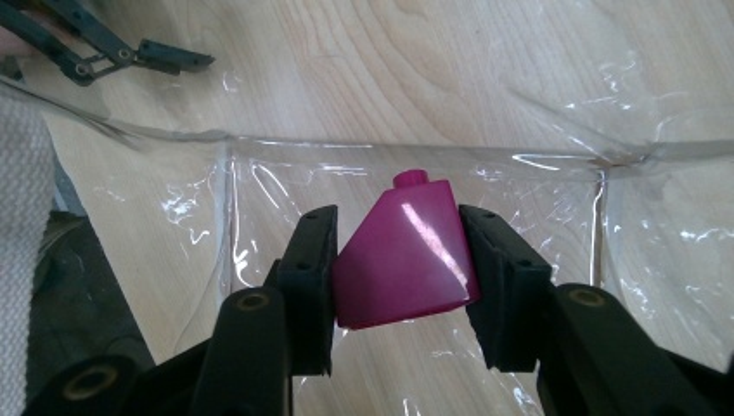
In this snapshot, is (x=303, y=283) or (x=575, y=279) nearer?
(x=303, y=283)

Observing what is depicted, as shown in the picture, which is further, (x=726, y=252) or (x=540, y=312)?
(x=726, y=252)

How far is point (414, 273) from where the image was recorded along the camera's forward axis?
0.286 ft

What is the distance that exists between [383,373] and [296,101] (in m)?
0.181

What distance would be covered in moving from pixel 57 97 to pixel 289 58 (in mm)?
161

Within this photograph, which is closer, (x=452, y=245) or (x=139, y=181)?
(x=452, y=245)

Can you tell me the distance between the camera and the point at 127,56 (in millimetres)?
204

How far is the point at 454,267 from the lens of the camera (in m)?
0.086

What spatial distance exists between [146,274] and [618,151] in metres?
0.309

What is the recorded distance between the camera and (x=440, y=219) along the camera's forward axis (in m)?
0.090

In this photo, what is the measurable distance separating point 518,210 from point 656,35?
0.126 m

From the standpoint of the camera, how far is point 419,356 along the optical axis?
0.783 feet

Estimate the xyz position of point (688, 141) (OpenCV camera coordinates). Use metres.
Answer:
(0.187, -0.039, 0.217)

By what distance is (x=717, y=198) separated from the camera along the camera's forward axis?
217mm

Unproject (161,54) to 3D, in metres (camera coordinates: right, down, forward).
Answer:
(-0.115, -0.086, 0.211)

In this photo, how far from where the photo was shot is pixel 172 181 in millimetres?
246

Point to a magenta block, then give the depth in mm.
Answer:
(405,260), 88 mm

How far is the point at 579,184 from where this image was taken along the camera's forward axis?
0.733 ft
